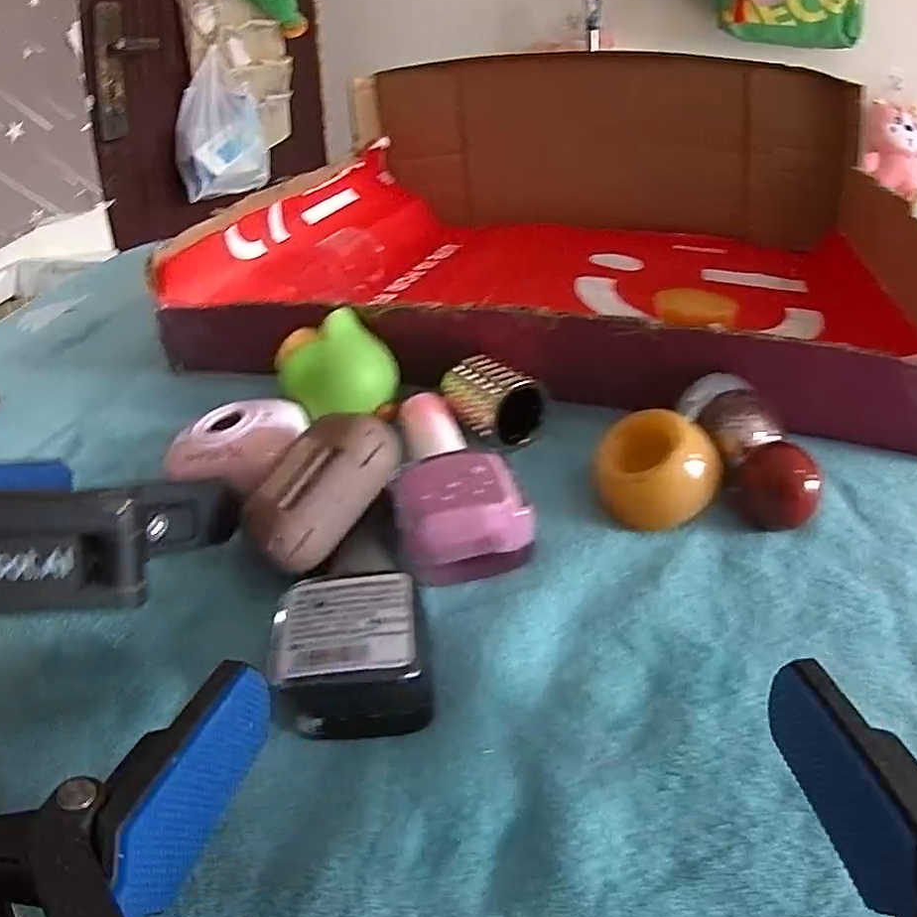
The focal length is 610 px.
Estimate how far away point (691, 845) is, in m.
0.101
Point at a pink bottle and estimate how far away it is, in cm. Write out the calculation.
Position in the image: (462, 516)
Edges: (392, 497), (512, 473)
Apparent size = sqrt((512 - 392)**2 + (497 - 473)**2) = 122 px
Real size ~ 3.3 cm
Depth = focal length * real size / apparent size = 610 * 3.3 / 122 = 16.5 cm
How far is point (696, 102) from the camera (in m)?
0.344
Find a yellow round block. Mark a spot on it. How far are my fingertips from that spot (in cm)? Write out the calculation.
Where the fingertips would meet: pixel (521, 659), depth ~ 12.9 cm
Yellow round block: pixel (655, 462), depth ~ 17.0 cm
Forward = object depth - fingertip depth = 17.0 - 12.9 = 4.1 cm
Right of the fingertips ~ 3.8 cm
Down from the fingertips ~ -4.5 cm
Distance = sqrt(forward**2 + right**2 + down**2) = sqrt(4.1**2 + 3.8**2 + (-4.5)**2) = 7.2 cm
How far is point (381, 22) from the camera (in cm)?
114.9
